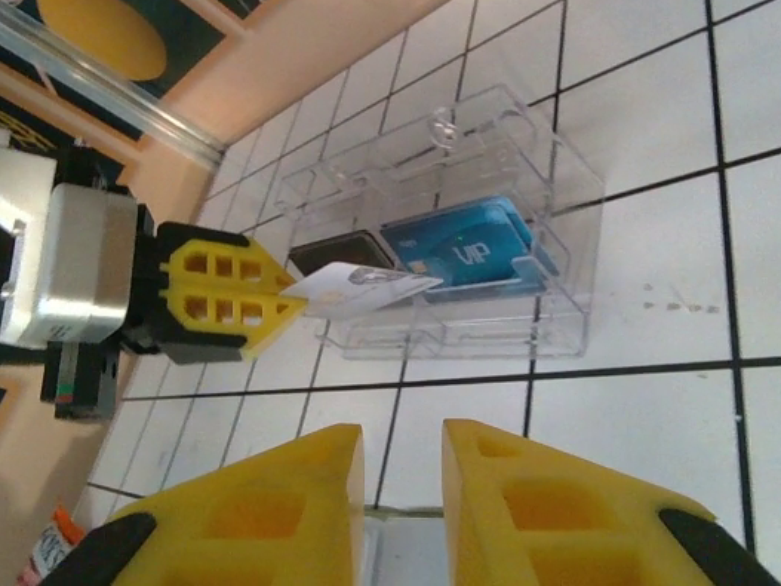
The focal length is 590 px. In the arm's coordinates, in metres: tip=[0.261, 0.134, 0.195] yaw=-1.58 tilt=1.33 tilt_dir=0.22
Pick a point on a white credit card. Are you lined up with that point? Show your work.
White credit card: pixel (344, 290)
Where the gripper would land if lowered vertically: below the picture
Offset right in the picture: about -0.089 m
Offset up in the picture: about 0.121 m
Picture right, in the arm's axes = (cos(yaw), sin(yaw)) = (cos(-1.58), sin(-1.58)) = (-0.009, -1.000)
Picture up, in the arm's axes = (-sin(yaw), cos(yaw)) = (1.000, -0.009)
Move = offset right * picture right + offset up * picture up = -0.089 * (-0.009, -1.000) + 0.121 * (1.000, -0.009) = (0.122, 0.088) m
Target = tip + move = (0.261, 0.134) + (0.122, 0.088) = (0.383, 0.222) m
Length of the move = sqrt(0.122^2 + 0.088^2) = 0.150 m
Lined up (within 0.02 m)? 0.150 >= 0.02, so no
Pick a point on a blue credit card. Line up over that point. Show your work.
Blue credit card: pixel (469, 244)
Where the gripper would land if lowered vertically: below the picture
Offset right in the picture: about -0.062 m
Offset up in the picture: about 0.169 m
Picture right, in the arm's axes = (cos(yaw), sin(yaw)) = (cos(-1.58), sin(-1.58)) = (-0.009, -1.000)
Picture up, in the arm's axes = (-sin(yaw), cos(yaw)) = (1.000, -0.009)
Move = offset right * picture right + offset up * picture up = -0.062 * (-0.009, -1.000) + 0.169 * (1.000, -0.009) = (0.170, 0.060) m
Target = tip + move = (0.261, 0.134) + (0.170, 0.060) = (0.431, 0.194) m
Length of the move = sqrt(0.170^2 + 0.060^2) = 0.180 m
Lined up to begin with (within 0.02 m)? 0.180 >= 0.02, so no
